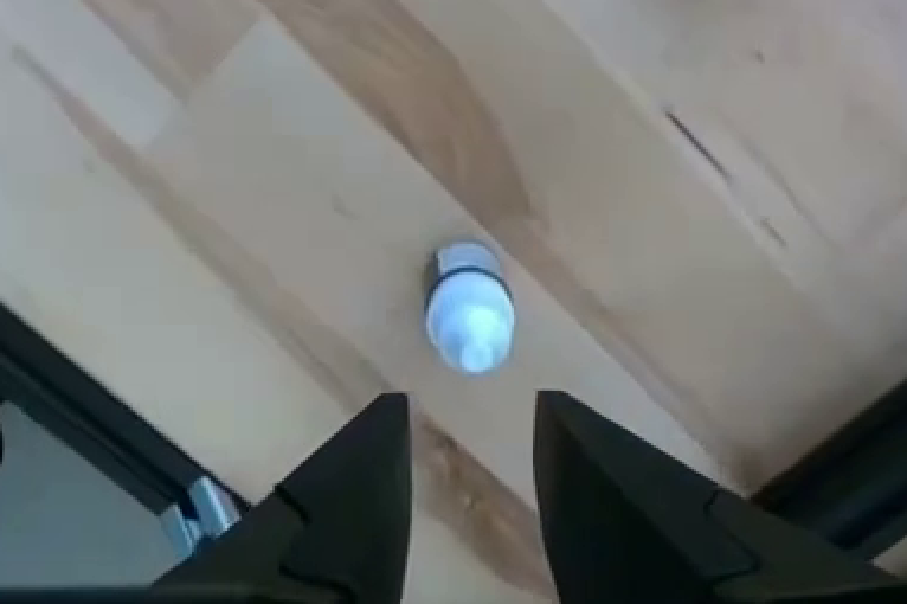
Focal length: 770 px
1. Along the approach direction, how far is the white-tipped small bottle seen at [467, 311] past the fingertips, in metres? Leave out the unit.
0.049
